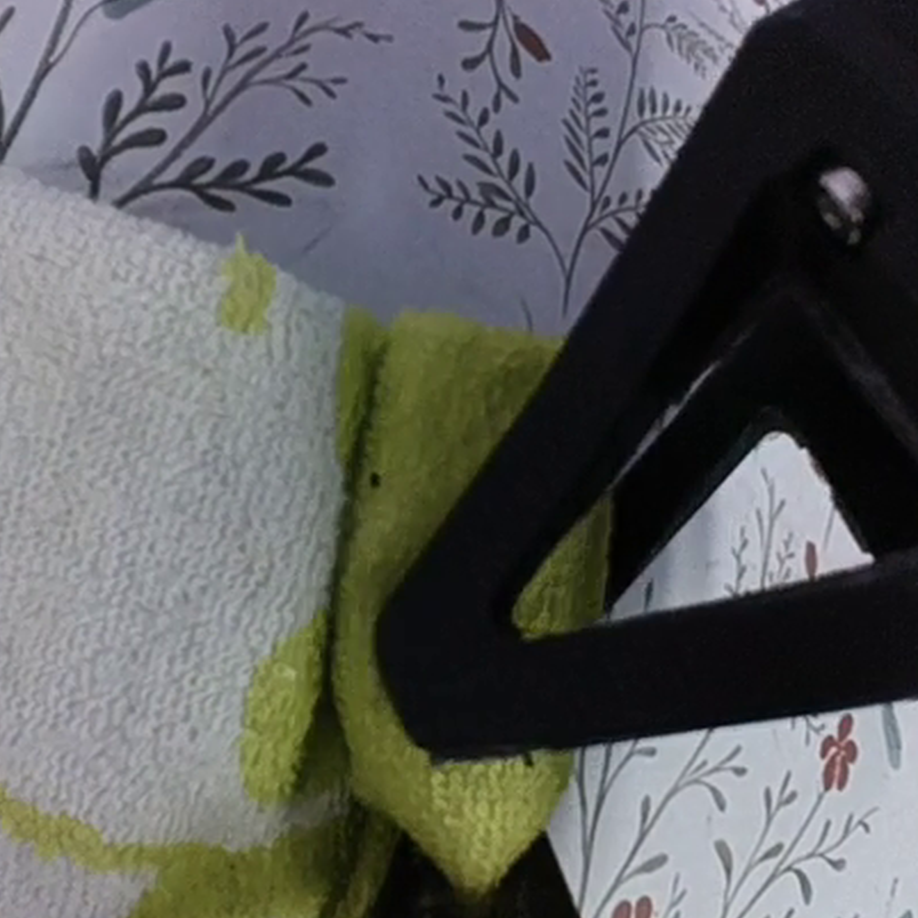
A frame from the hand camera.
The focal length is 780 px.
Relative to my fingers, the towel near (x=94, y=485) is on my left.
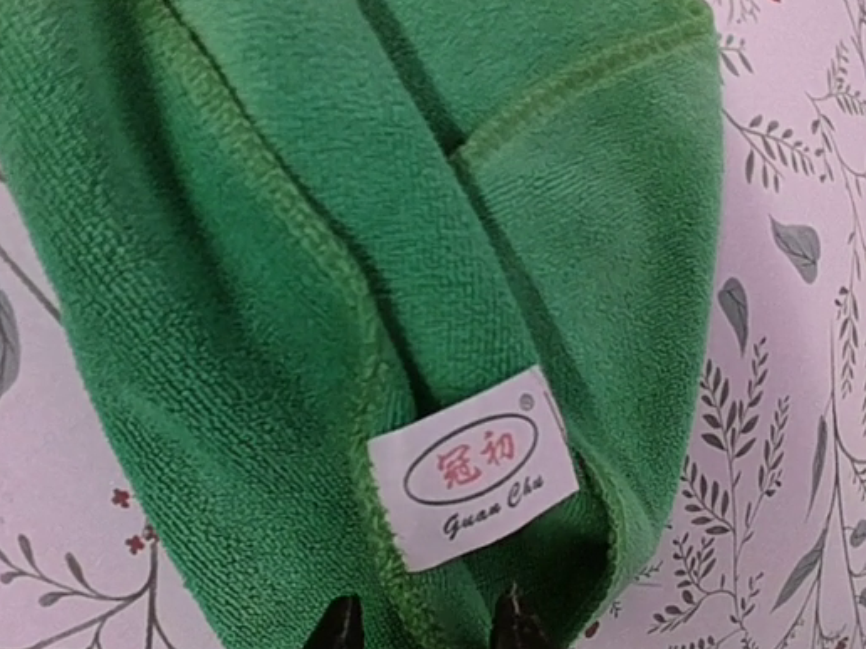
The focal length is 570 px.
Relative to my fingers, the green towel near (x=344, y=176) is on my left.
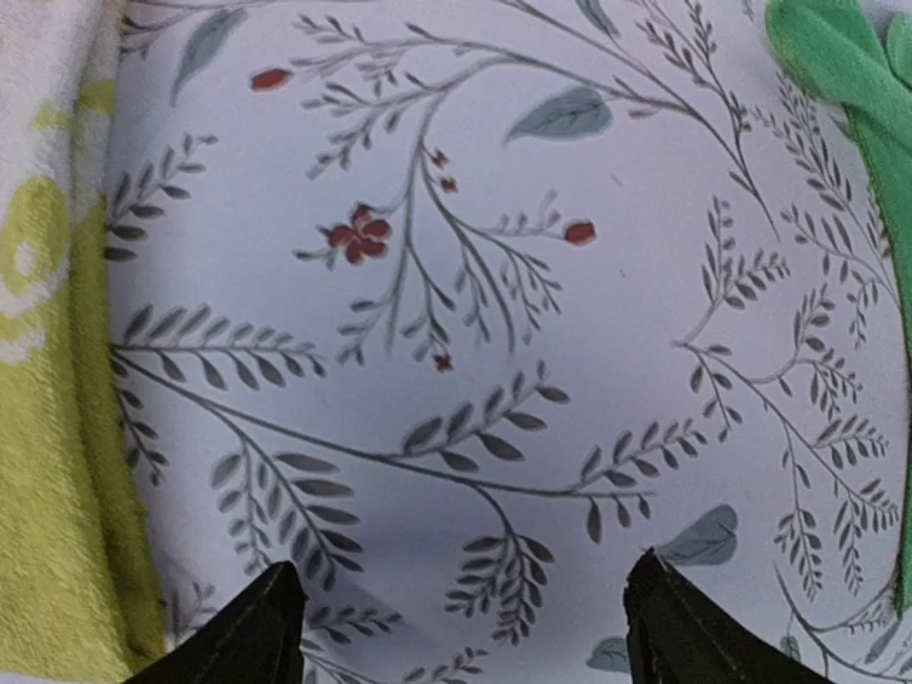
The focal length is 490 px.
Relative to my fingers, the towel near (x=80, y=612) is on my left.
